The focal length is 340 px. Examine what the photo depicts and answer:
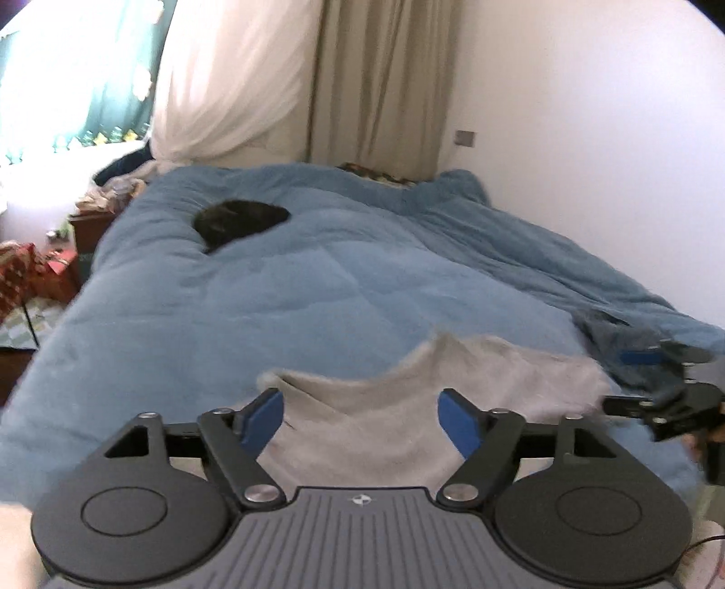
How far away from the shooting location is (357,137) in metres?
1.651

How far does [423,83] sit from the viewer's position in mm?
1552

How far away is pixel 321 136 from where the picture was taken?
1.572 meters

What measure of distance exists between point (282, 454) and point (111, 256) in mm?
828

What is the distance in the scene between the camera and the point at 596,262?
0.924 m

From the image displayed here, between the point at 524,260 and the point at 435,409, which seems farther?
the point at 524,260

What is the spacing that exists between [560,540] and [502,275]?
106.8 centimetres

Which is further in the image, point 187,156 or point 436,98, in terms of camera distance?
point 436,98

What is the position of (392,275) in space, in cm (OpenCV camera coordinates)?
(6.6, -8.7, 70.4)

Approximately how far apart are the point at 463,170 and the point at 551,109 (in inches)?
22.55

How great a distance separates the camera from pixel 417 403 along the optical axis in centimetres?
39.6

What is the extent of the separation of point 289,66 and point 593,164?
1.469 metres

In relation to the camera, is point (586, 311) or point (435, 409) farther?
point (586, 311)

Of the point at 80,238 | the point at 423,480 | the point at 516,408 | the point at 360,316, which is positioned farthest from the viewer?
the point at 80,238

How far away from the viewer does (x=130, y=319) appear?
47.9 centimetres

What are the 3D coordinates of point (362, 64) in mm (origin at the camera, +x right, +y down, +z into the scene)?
(8, -1326, 1413)

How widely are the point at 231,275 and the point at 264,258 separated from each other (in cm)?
12.1

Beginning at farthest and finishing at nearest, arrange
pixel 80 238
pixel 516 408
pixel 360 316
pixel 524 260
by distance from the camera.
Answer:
pixel 80 238
pixel 524 260
pixel 360 316
pixel 516 408

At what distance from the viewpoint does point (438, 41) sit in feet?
4.602

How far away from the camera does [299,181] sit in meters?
1.355

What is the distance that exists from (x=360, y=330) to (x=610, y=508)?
48.8cm

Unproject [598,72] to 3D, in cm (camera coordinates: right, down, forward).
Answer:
(91.0, -93.4, 78.4)

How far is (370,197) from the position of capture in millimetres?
1497
